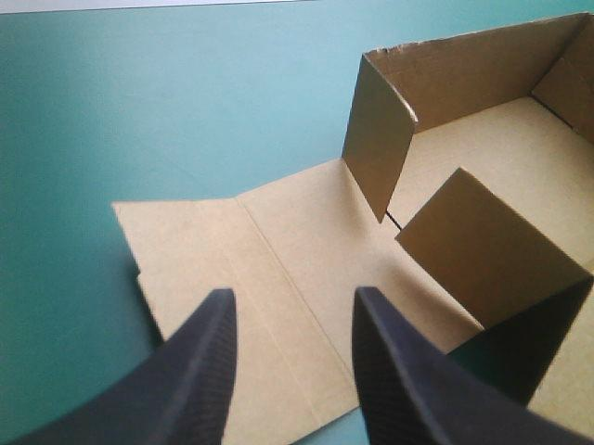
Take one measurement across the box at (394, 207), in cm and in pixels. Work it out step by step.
Actual span: about 16.9 cm
Edges: (349, 124), (468, 340)
Span in pixels = sqrt((468 - 349)^2 + (340 - 124)^2) = 247 px
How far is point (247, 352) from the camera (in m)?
0.268
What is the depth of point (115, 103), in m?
0.389
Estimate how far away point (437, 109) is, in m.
0.393
